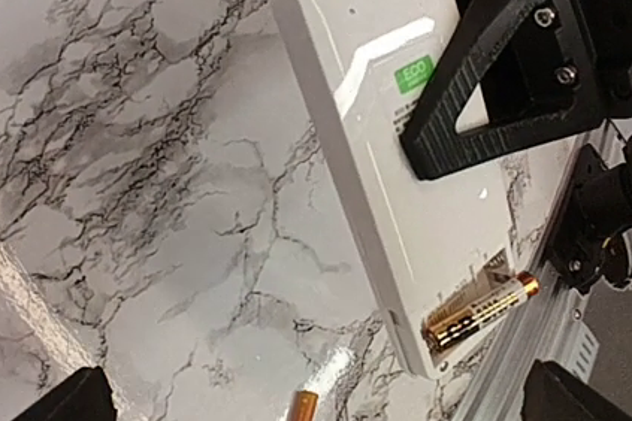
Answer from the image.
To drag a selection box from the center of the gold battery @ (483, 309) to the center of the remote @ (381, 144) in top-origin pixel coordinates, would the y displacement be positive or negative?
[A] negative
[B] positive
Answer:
[A]
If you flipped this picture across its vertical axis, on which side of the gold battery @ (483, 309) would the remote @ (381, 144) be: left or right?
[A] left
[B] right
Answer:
[B]
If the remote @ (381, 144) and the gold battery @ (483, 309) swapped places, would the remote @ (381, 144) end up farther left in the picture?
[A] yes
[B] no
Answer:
[B]
